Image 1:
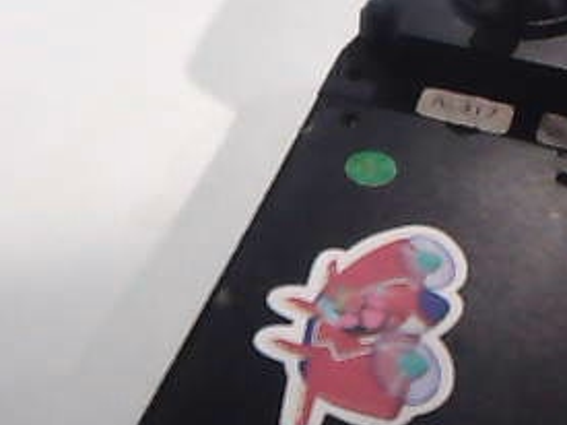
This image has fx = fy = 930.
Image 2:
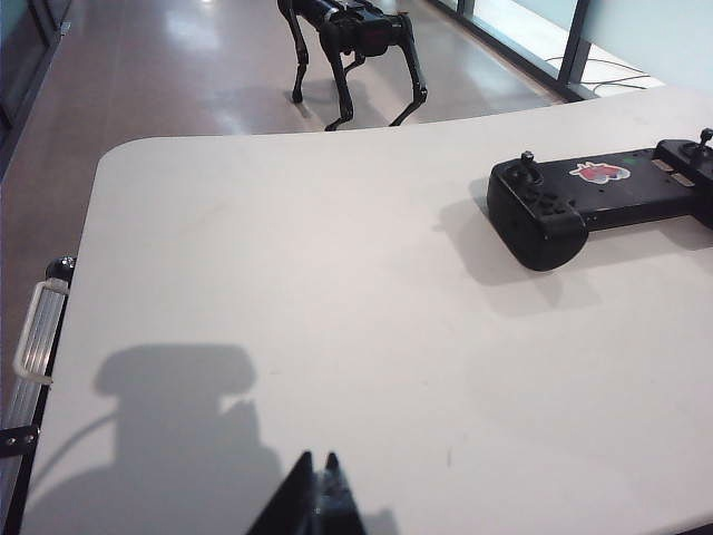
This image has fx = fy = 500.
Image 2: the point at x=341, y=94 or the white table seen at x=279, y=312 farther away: The point at x=341, y=94.
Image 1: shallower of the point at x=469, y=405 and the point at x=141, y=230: The point at x=469, y=405.
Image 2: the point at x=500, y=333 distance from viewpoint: 343 millimeters.
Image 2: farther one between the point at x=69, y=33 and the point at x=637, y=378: The point at x=69, y=33.
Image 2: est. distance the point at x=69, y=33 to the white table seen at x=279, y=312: 3181 millimeters.
